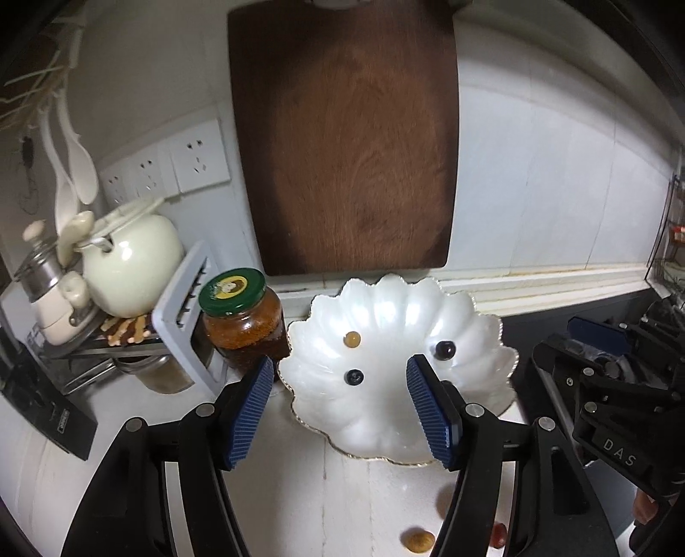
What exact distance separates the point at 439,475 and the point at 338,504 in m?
0.114

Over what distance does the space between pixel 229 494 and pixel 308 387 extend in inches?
6.74

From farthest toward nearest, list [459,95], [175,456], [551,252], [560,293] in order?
[560,293] → [551,252] → [459,95] → [175,456]

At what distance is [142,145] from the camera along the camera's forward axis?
26.5 centimetres

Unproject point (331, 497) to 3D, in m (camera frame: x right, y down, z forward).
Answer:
(-0.008, 0.221, 0.219)

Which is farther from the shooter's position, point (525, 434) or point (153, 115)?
point (153, 115)

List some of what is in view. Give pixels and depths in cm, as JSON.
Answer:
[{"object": "white shell-shaped dish", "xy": [385, 420], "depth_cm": 28.4}, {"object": "small amber fruit", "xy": [352, 339], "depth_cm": 37.3}, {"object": "cream pot", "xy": [133, 270], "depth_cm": 23.9}, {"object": "brown cutting board", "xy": [343, 142], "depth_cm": 27.1}, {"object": "green-lidded jar", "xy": [242, 319], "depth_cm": 27.6}, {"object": "dark grape", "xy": [445, 350], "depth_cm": 33.3}]

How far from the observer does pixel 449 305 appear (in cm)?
37.5

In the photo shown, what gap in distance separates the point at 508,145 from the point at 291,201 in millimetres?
325

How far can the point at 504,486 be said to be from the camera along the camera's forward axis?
0.190 metres

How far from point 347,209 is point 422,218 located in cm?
9.9

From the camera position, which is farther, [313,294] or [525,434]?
[313,294]

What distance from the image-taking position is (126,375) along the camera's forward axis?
35.7cm

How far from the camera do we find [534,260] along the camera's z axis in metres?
0.402

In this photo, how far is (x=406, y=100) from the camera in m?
0.237

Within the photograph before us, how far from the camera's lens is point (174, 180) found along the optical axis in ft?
0.997

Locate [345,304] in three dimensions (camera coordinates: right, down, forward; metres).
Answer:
(0.009, 0.021, 0.391)

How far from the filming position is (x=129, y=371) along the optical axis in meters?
0.265
